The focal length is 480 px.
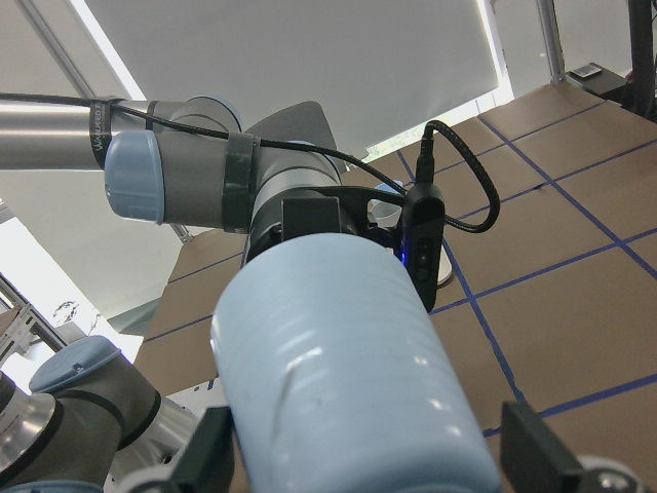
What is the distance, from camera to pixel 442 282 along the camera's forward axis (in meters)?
0.829

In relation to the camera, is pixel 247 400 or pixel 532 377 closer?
pixel 247 400

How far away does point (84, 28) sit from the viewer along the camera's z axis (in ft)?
6.661

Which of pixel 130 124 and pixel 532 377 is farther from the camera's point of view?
pixel 532 377

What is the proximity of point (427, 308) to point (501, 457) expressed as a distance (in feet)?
0.587

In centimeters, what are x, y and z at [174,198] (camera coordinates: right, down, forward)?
(-12.4, -3.8, 37.8)

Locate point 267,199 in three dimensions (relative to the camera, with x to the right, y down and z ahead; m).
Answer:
(-0.043, -0.032, 0.324)

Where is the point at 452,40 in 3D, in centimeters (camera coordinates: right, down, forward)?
(55.0, -93.2, 215.8)

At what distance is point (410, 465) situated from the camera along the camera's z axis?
108 millimetres

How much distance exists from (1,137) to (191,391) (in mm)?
564

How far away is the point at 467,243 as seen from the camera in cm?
89.1

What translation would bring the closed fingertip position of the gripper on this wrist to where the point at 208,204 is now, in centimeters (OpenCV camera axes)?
(-10.9, -9.1, 22.3)

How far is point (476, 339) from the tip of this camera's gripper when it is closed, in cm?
58.0

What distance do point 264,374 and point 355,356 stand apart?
0.028m

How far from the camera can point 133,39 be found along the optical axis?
6.705 feet

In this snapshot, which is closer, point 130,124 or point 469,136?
point 130,124

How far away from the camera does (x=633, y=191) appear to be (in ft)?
2.666

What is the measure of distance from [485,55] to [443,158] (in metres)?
1.258

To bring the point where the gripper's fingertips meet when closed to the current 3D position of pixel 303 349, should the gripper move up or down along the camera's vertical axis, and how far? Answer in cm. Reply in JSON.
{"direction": "up", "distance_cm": 2.9}

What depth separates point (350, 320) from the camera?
0.137m

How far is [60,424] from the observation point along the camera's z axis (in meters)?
0.525

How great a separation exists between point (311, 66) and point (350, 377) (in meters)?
2.217

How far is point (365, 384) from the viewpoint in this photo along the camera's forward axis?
0.121 m

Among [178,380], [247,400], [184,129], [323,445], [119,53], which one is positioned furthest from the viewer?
[119,53]

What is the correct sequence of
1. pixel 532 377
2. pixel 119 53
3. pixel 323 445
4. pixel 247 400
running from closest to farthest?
pixel 323 445, pixel 247 400, pixel 532 377, pixel 119 53

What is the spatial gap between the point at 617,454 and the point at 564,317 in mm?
206

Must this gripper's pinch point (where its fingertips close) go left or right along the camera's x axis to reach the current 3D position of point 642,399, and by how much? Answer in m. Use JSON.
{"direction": "right", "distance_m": 0.336}
